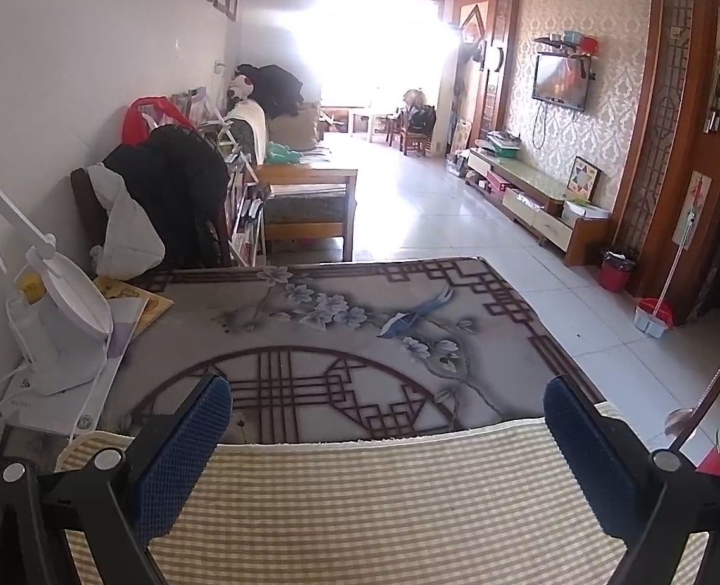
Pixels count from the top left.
closer one? point (626, 179) / point (386, 463) Answer: Point (386, 463)
Estimate the distance between the camera and the white desk lamp near (53, 314). Answer: 42.3 cm
Estimate how far from the lens the patterned grey table cover near (338, 339) is. Answer: 58.7 cm
how far away is point (197, 577) from the camera in this shot Answer: 26.8 cm
